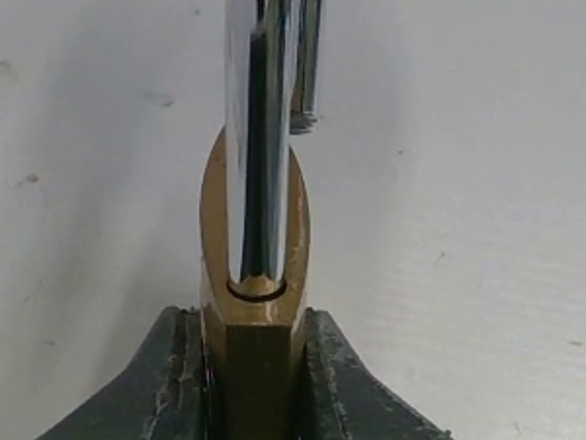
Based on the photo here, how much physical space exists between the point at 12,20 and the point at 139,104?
5.2 centimetres

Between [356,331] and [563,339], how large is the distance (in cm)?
4.9

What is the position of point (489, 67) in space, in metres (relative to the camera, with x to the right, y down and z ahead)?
(0.057, -0.045, 0.229)

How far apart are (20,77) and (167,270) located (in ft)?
0.255

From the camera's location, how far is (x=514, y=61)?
231 mm

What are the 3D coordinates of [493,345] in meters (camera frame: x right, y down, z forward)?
(0.047, 0.030, 0.182)

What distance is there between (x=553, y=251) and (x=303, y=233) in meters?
0.109

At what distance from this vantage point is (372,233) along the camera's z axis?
0.646 ft

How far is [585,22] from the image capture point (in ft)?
0.790

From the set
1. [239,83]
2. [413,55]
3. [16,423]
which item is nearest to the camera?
[239,83]

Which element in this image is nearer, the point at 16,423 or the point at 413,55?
the point at 16,423

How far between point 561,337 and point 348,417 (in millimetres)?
109

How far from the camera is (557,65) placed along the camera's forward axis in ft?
0.756

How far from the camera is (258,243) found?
0.100 m

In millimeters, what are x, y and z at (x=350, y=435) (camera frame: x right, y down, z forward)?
(6, 24, 86)

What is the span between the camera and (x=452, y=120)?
0.714 ft

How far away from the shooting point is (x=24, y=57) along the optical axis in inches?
8.75

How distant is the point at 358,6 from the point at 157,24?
0.204 ft

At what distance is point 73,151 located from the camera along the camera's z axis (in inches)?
8.08

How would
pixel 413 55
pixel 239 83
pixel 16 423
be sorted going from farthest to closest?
pixel 413 55 → pixel 16 423 → pixel 239 83

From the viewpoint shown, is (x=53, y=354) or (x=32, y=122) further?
(x=32, y=122)

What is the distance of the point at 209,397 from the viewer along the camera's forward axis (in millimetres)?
117
